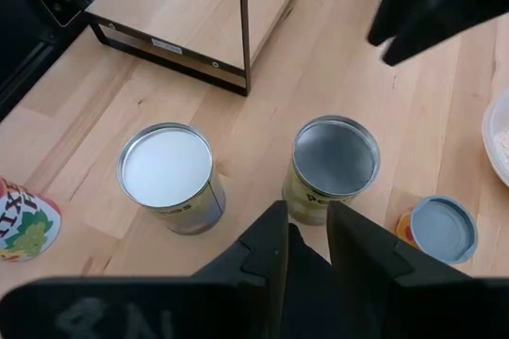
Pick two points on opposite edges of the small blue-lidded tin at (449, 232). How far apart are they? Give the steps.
True size ≈ 6.8 cm
Edge pixels: (410, 209), (476, 248)
Apparent size = √((476 − 410)² + (248 − 209)²) = 77 px
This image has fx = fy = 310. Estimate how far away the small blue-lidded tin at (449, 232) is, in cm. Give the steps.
Distance = focal length × true size ÷ apparent size = 310 × 6.8 ÷ 77 = 27.4 cm
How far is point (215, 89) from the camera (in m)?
0.365
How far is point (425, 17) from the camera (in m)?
0.164
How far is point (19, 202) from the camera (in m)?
0.241
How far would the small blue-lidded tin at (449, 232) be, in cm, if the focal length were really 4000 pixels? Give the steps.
Distance = focal length × true size ÷ apparent size = 4000 × 6.8 ÷ 77 = 353.2 cm
